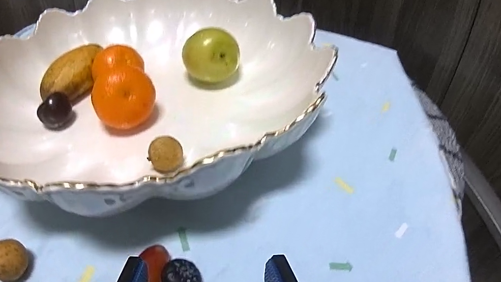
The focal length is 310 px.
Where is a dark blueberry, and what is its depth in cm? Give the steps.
Position in the image: (182, 281)
Edge pixels: (161, 278), (202, 278)
Apparent size = 202 − 161 = 41 px
Actual size ≈ 2.0 cm
Depth = focal length × actual size ÷ apparent size = 310 × 2.0 ÷ 41 = 15.1 cm
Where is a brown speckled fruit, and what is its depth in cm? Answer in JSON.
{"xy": [7, 256], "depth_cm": 14.6}
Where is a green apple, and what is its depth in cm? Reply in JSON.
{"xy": [210, 54], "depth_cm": 23.5}
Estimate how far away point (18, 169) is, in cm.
18.3
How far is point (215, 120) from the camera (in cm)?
23.3
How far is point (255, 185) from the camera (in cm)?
19.9
